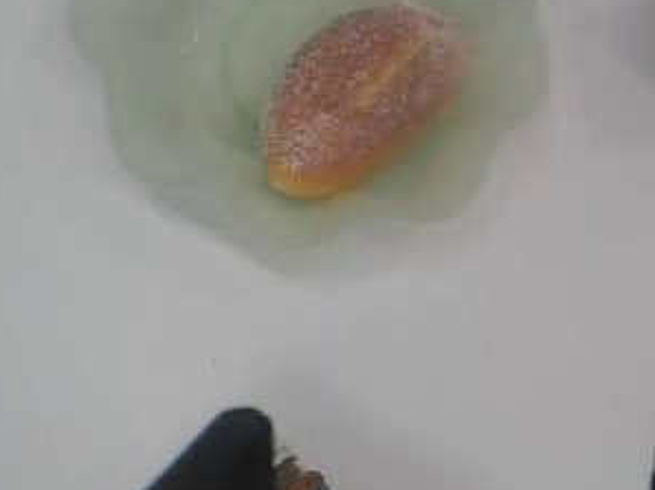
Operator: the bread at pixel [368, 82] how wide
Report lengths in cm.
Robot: ~6.5 cm.
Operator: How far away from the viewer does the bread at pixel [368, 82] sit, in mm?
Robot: ~479 mm.
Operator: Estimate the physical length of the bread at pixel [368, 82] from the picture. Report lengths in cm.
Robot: ~10.9 cm.
